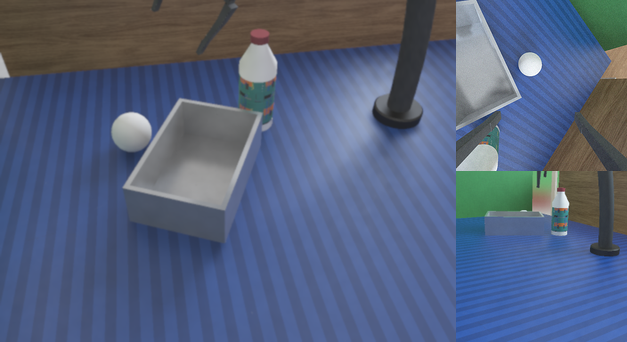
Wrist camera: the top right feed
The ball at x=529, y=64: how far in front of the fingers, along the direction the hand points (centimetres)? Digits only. 14.3
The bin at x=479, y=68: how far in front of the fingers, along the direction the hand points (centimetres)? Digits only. 14.9
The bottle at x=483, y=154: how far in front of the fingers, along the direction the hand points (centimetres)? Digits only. 1.5
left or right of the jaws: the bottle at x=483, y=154 left
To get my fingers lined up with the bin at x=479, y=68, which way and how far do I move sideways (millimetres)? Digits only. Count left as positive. 166
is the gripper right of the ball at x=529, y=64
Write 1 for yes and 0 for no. 1
